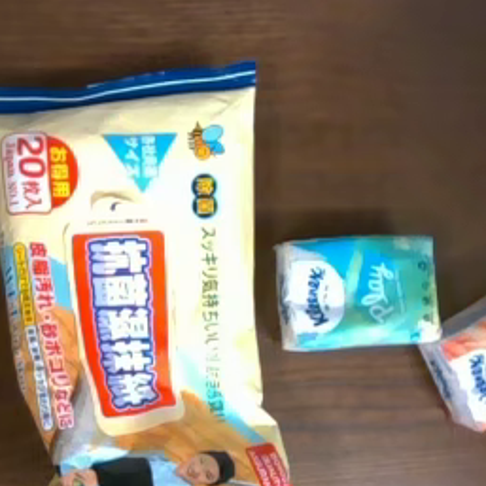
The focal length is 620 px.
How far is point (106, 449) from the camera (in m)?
0.26
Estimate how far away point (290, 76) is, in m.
0.32
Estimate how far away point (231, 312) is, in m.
0.28
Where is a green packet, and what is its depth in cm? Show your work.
Position in the image: (356, 278)
Edges: (278, 297), (435, 286)
Size in pixels = sqrt((435 - 278)^2 + (297 - 286)^2) = 157 px
Actual size: about 7.8 cm
Distance from the camera = focal length * actual size / size in pixels = 620 * 7.8 / 157 = 30.8 cm
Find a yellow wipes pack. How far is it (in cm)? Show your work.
Position in the image: (116, 159)
Edges: (9, 327), (251, 299)
Size in pixels = sqrt((251 - 9)^2 + (327 - 299)^2) = 244 px
Actual size: about 11.1 cm
Distance from the camera = focal length * actual size / size in pixels = 620 * 11.1 / 244 = 28.2 cm
